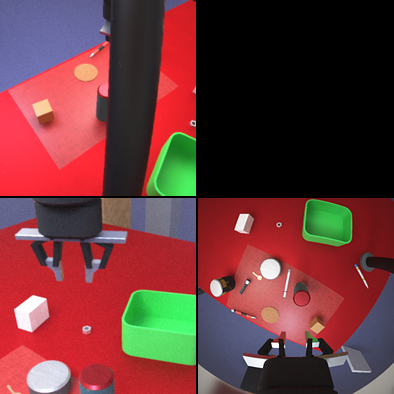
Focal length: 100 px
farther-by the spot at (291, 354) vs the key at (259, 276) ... 102.1 cm
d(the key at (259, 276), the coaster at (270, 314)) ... 18.2 cm
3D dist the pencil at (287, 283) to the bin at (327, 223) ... 31.5 cm
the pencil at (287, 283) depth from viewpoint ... 41.6 cm
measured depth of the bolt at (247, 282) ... 39.9 cm
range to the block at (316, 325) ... 43.4 cm
